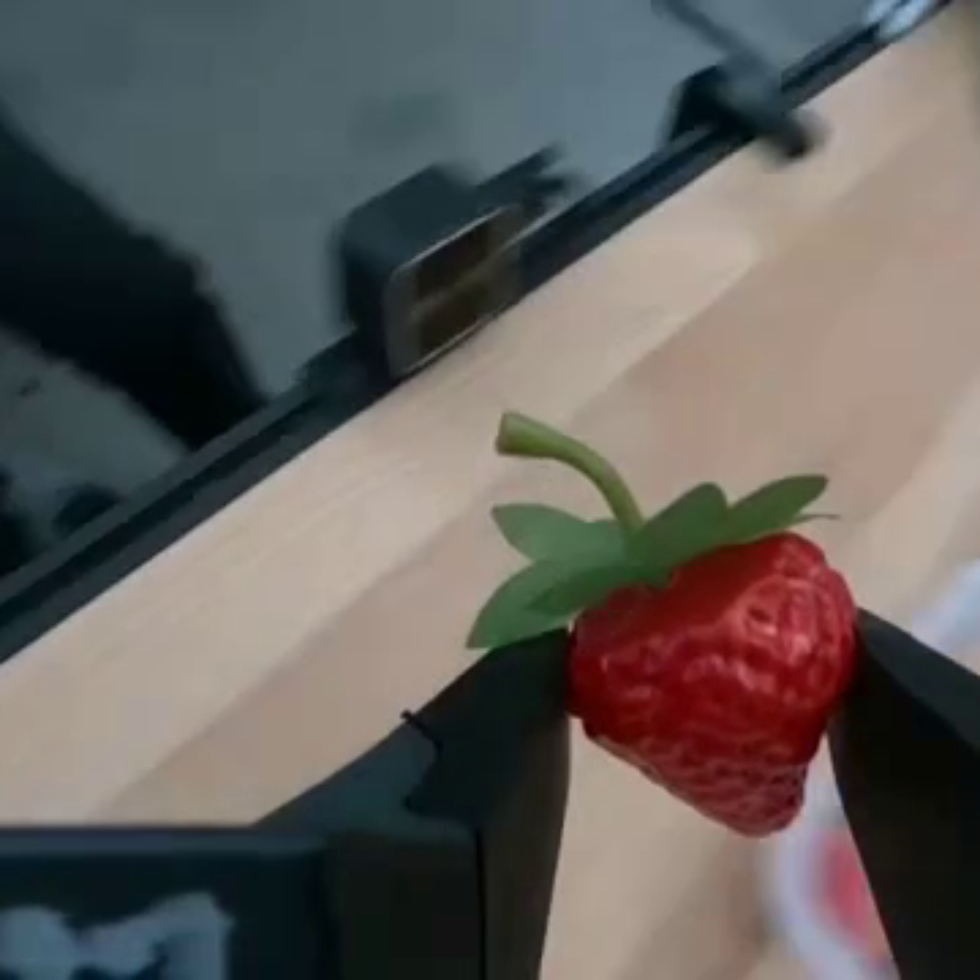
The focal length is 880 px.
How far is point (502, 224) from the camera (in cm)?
25.8
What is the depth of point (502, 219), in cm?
25.6
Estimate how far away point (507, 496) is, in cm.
26.4
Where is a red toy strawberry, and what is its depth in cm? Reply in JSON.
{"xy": [706, 600], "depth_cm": 9.0}
